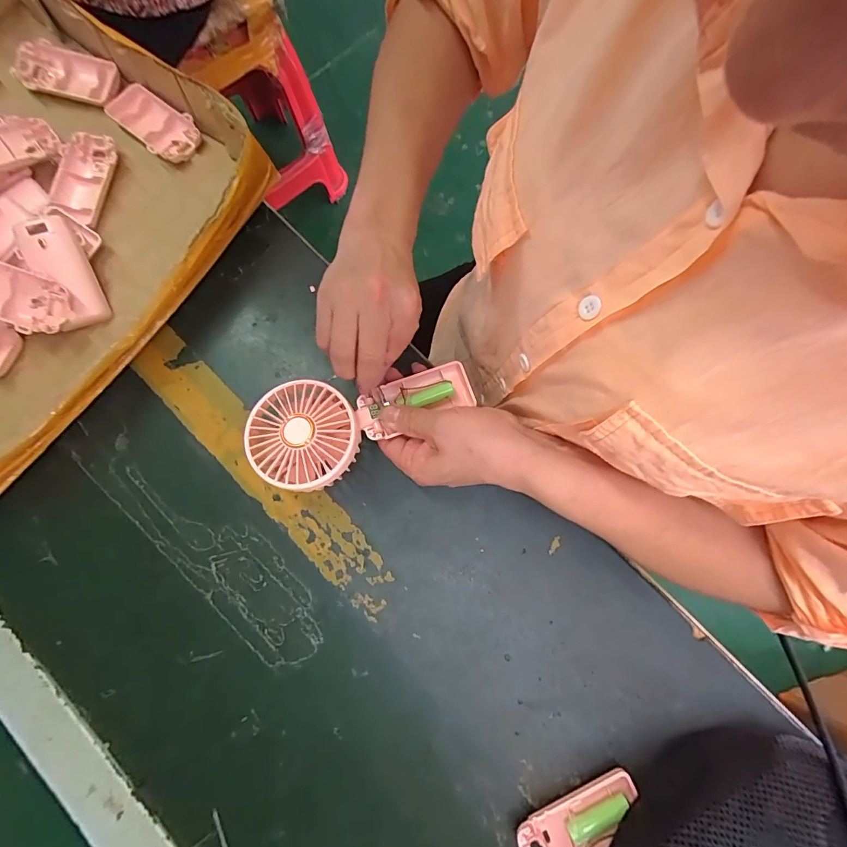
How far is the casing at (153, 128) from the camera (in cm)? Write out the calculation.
Edge pixels: (121, 92), (194, 155)
Physical size ≈ 9.4 cm
Size in the image = √((194 − 121)² + (155 − 92)²) = 96 px
Focal length ≈ 420 px
Distance = focal length × physical size ÷ size in the image = 420 × 9.4 ÷ 96 = 41.1 cm
